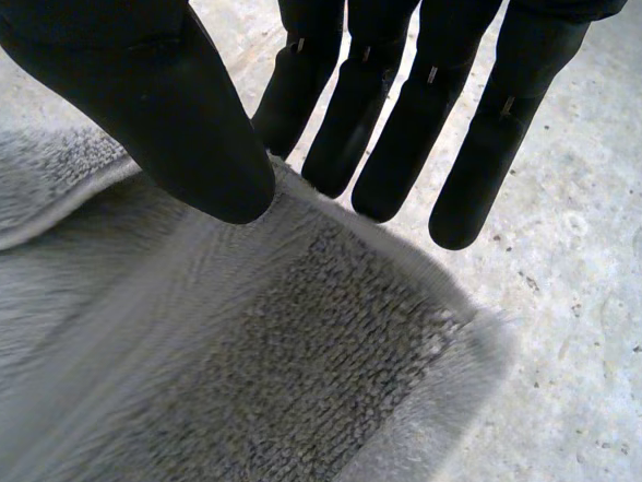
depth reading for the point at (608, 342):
61.6 centimetres.
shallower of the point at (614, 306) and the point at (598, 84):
The point at (614, 306).
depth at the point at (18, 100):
56.6 centimetres.
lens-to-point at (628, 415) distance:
57.5 centimetres.
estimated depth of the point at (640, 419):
57.6 centimetres.
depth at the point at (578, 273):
65.6 centimetres.
